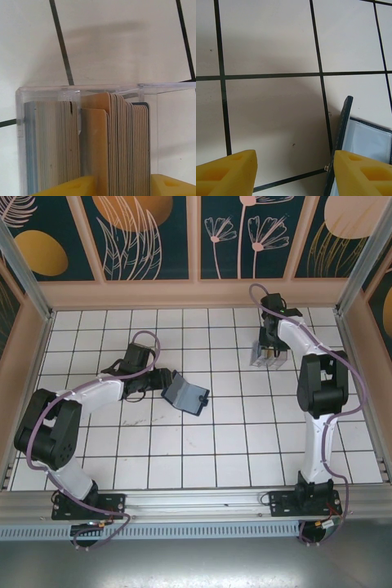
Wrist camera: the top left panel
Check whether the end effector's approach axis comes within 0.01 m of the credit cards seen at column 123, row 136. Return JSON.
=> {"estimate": false}
